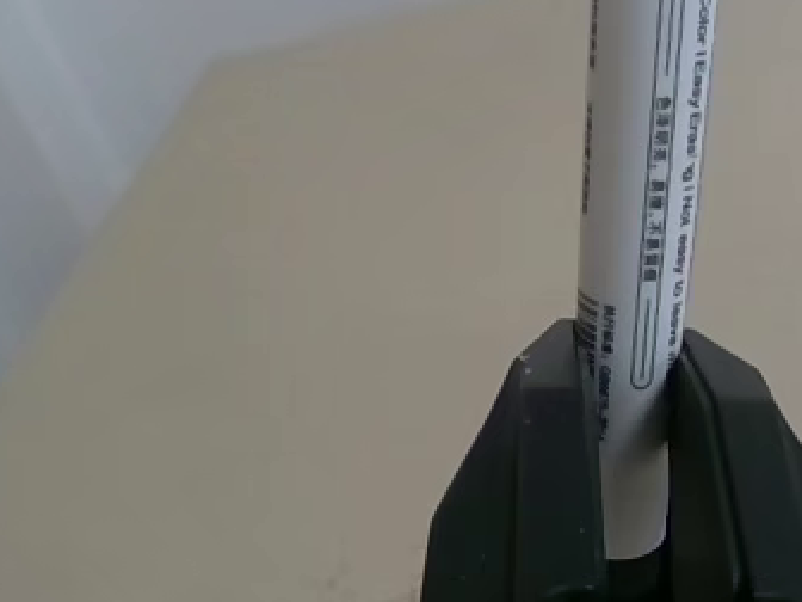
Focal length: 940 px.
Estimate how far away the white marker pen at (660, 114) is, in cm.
11.3
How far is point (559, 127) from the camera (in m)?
0.629
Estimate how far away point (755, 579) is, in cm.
8.4
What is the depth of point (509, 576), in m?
0.085
